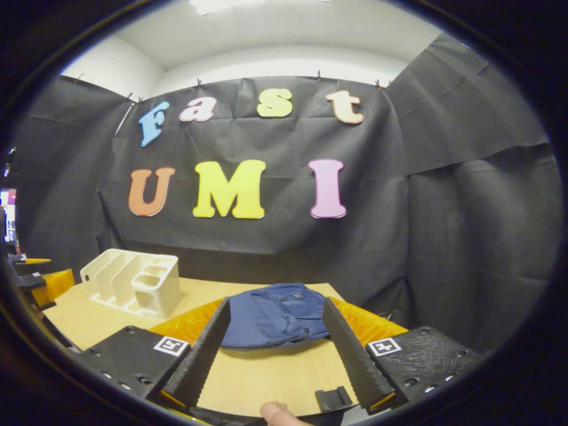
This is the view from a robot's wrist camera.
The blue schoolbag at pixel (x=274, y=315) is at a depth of 433 millimeters.
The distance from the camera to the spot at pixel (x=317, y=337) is 372 millimeters.
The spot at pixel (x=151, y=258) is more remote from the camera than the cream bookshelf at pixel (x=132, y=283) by 211 millimeters.
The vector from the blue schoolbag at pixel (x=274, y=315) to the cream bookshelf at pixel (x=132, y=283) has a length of 414 millimeters.
